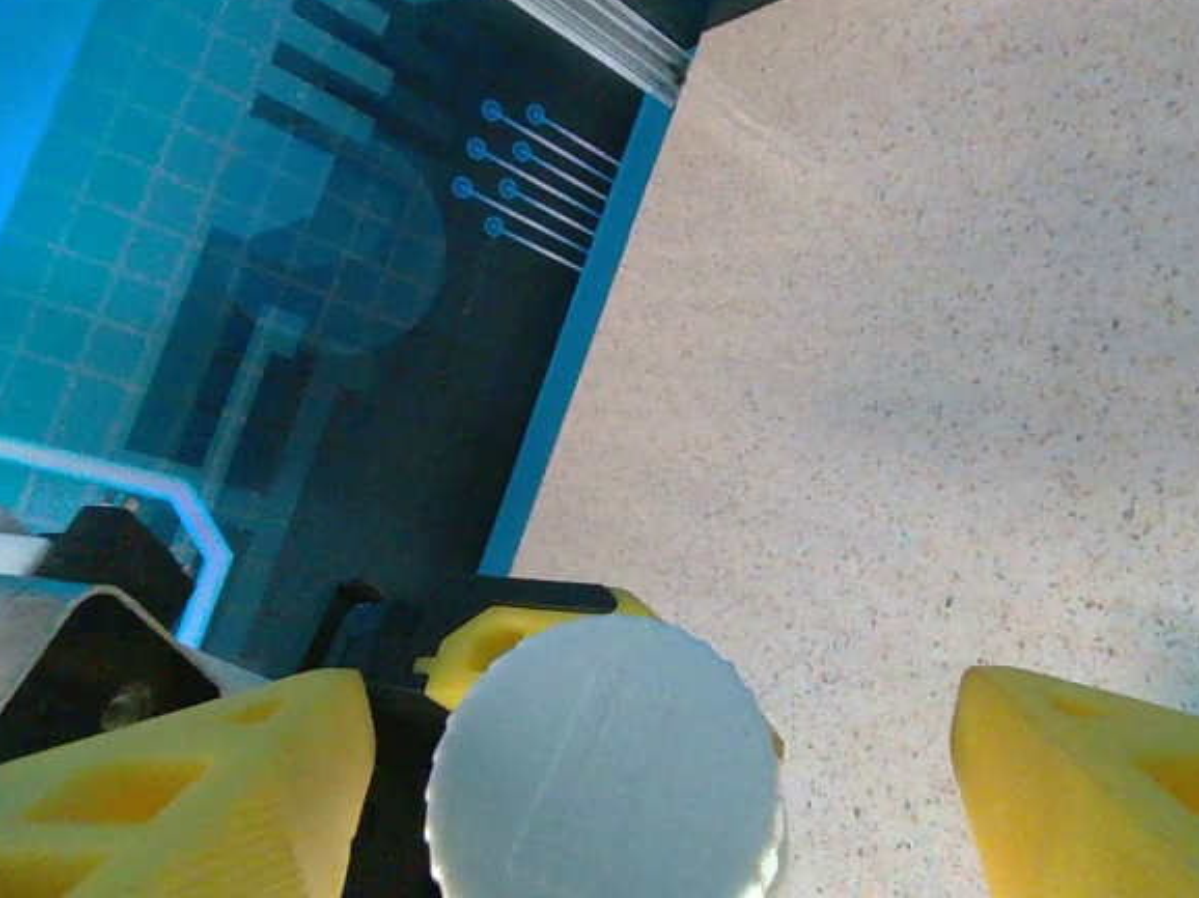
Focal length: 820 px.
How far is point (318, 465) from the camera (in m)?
0.659
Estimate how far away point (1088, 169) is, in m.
0.383
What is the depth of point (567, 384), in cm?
72.3
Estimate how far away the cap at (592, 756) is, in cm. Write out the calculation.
True size ≈ 4.0 cm
Edges: (436, 756), (778, 756)
Size in pixels = 778 - 436 = 342 px
Depth = focal length · true size / size in pixels = 820 · 4.0 / 342 = 9.6 cm
